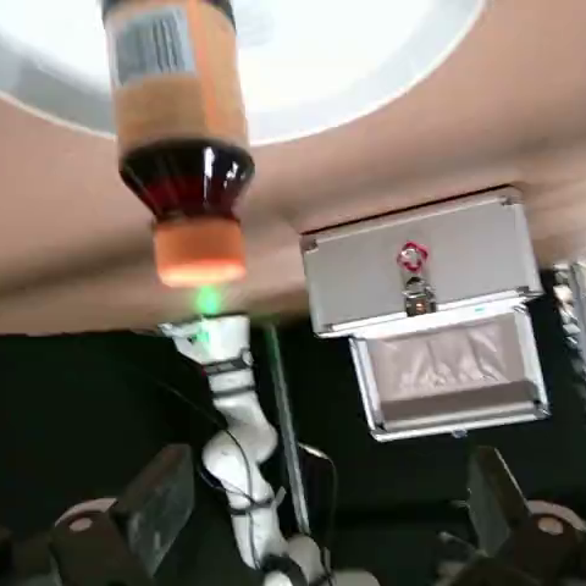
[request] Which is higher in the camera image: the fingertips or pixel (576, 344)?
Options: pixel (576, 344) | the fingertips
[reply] pixel (576, 344)
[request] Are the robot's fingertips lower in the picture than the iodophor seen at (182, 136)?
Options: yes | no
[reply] yes
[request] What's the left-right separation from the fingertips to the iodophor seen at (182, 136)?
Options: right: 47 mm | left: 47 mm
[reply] left: 47 mm
